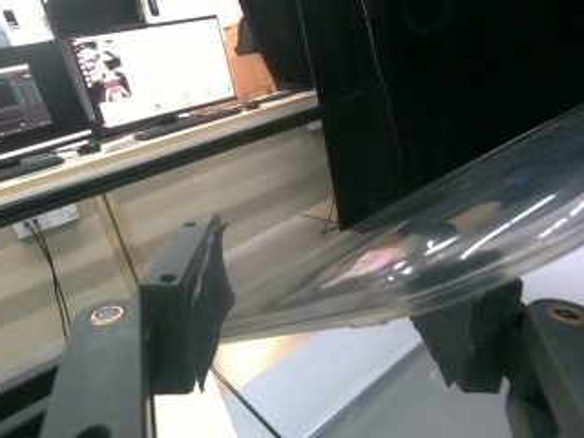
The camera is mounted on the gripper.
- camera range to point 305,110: 4.0 feet
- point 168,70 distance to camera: 5.2 feet
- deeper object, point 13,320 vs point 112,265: point 112,265
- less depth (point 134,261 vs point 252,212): point 134,261
